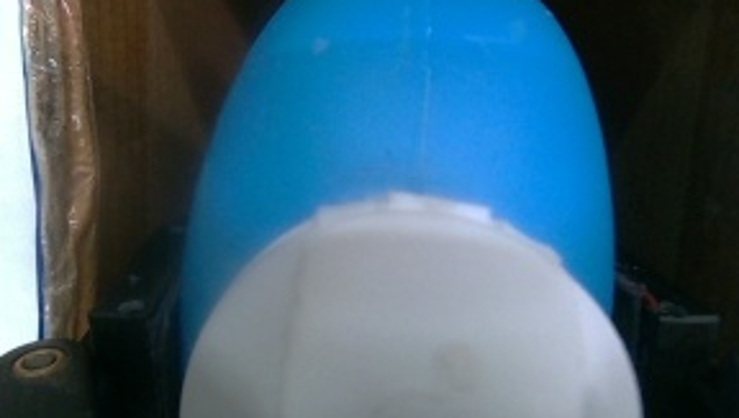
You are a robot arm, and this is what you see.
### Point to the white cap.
(414, 380)

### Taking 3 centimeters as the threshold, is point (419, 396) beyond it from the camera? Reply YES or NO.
YES

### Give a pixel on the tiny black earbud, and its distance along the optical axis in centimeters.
I can't spot any tiny black earbud.

